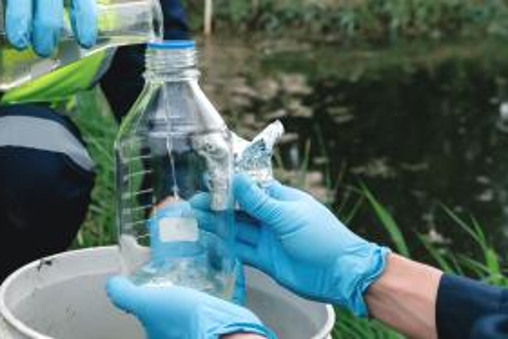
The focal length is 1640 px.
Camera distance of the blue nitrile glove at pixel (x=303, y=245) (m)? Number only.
1.39
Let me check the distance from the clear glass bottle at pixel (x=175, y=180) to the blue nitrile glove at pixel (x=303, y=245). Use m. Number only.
0.18
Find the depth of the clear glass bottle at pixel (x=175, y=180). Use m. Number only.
1.53
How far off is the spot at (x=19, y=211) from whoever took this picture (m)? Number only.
1.56
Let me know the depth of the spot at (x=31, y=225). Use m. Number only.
1.58
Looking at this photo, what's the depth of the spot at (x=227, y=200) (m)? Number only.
1.44
